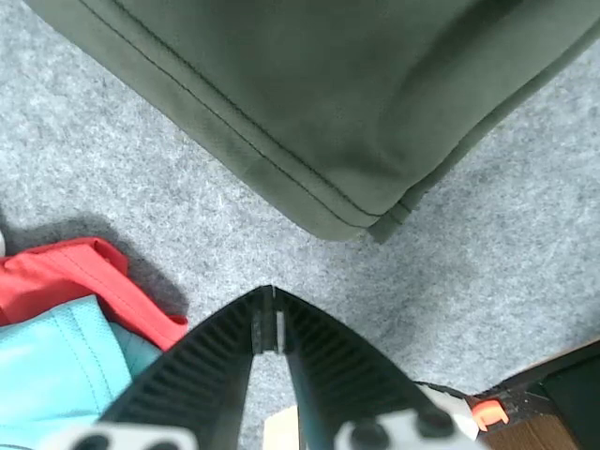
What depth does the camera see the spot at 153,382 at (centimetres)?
~8.6cm

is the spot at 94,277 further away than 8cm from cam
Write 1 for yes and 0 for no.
1

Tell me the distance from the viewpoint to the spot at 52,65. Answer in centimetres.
~14.6cm

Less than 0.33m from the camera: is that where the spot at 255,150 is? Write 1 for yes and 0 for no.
1

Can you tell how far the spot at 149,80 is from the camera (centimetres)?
~14.9cm

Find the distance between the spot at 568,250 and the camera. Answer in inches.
~8.0in

